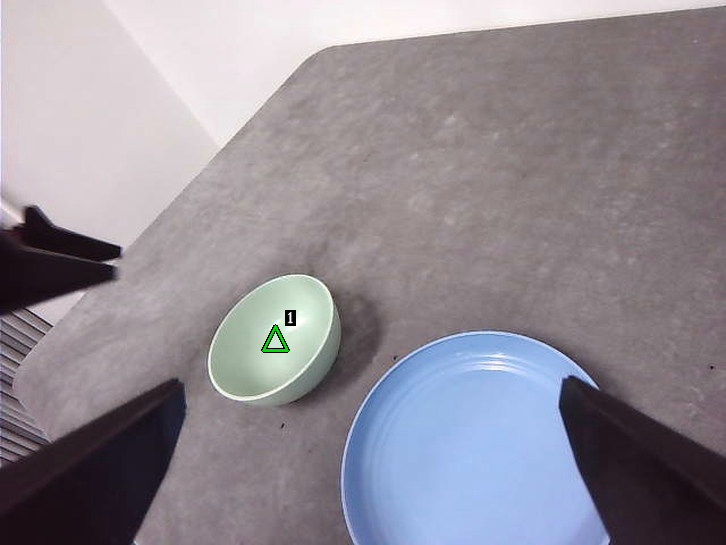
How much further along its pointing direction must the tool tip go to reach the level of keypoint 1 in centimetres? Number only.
37.3
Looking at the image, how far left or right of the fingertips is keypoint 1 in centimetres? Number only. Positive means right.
-10.2
